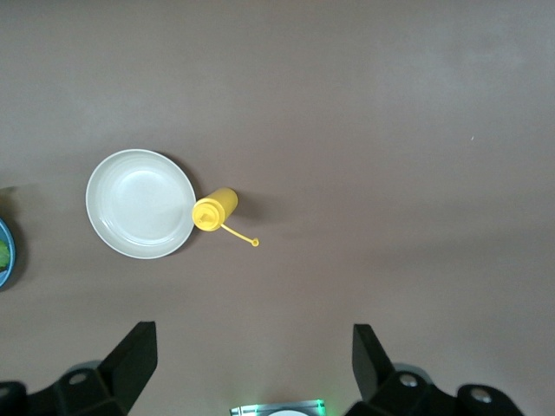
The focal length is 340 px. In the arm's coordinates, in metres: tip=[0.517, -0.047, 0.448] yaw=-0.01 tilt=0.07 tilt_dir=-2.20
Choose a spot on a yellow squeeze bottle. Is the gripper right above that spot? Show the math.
Yellow squeeze bottle: at (212, 210)
Spot straight below the gripper: (280, 200)
Gap right in the image ≈ -0.089 m
Gap up in the image ≈ 0.009 m (measured parallel to the ground, though from here the point appears below the landing spot)
Image right, in the arm's axes = (cos(yaw), sin(yaw)) = (cos(-0.01), sin(-0.01)) = (1.000, -0.010)
Image up, in the arm's axes = (-sin(yaw), cos(yaw)) = (0.010, 1.000)
Move = gap right × image right + gap up × image up = -0.089 × (1.000, -0.010) + 0.009 × (0.010, 1.000) = (-0.089, 0.010) m
Goal = tip + move = (0.517, -0.047) + (-0.089, 0.010) = (0.428, -0.037) m
Length of the move = √((-0.089)² + 0.010²) = 0.090 m
Lined up (within 0.02 m)? 0.090 ≥ 0.02, so no
